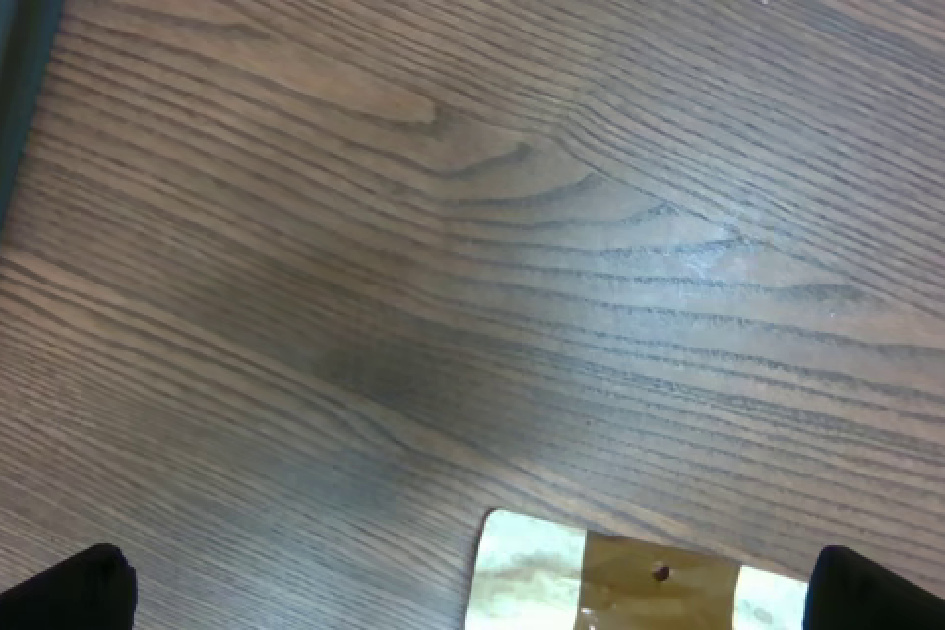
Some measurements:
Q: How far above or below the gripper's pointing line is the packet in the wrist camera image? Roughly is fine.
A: 16 centimetres down
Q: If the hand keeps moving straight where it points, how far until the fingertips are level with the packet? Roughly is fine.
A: 13 centimetres
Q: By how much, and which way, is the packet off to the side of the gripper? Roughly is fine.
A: 7 centimetres right
